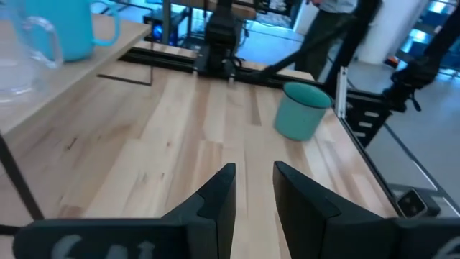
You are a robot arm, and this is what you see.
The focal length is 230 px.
If the camera's near clipping plane were pushed steadily outward, which of the handle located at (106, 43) or the teal mug located at (304, 122) would get clipped first? Answer: the handle
To slide the handle toward the centre of the photo, which side of it should you push on, right or left? Answer: left
If the image were displayed upside down on a monitor, which of the blue mug located at (67, 13) or the teal mug located at (304, 122) would a viewer see further down the screen? Answer: the blue mug
If the two objects were actually the same size, which would look smaller in the image, the teal mug located at (304, 122) or the handle? Answer: the teal mug
Would it be wrong to deny that the handle is to the left of the teal mug located at (304, 122), from the camera's perspective? Answer: yes
With the origin at the teal mug located at (304, 122) and x increasing to the left in the image, is the blue mug located at (67, 13)'s x coordinate negative or positive? Answer: positive
